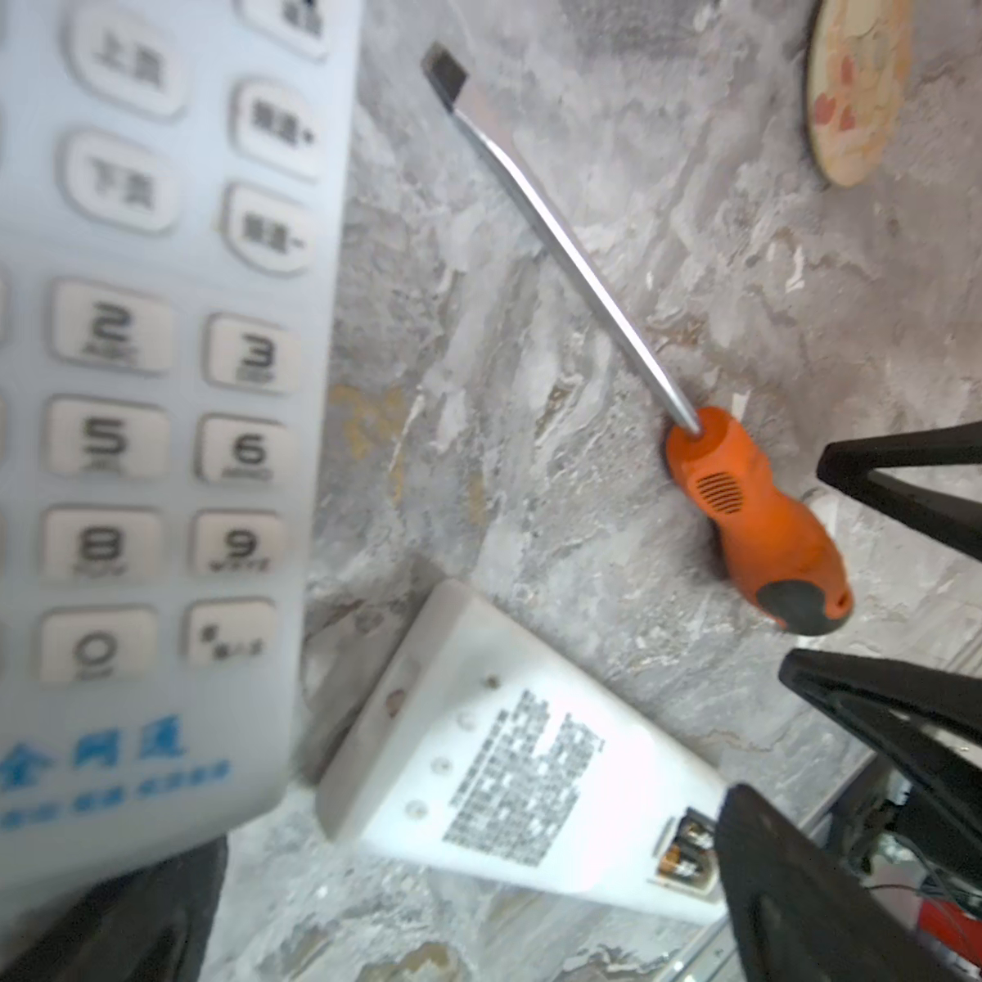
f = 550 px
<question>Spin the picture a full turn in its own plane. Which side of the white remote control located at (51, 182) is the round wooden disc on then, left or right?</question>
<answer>right</answer>
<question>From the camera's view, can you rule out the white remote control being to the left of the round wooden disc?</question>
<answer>no</answer>
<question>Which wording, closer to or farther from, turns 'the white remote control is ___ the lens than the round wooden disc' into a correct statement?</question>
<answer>closer to</answer>
